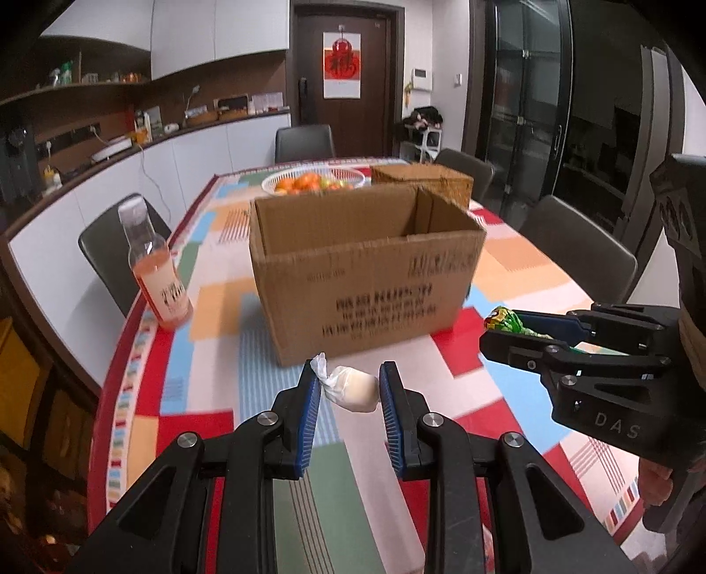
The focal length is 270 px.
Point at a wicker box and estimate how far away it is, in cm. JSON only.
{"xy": [452, 184], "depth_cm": 61.4}
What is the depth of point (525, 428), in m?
0.232
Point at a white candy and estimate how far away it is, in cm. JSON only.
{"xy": [349, 387], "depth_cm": 11.1}
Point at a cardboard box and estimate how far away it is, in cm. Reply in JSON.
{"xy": [356, 270], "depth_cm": 23.2}
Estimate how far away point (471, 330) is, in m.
0.348
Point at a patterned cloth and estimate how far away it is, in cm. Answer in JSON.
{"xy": [204, 377], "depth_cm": 28.6}
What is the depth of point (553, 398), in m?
0.080
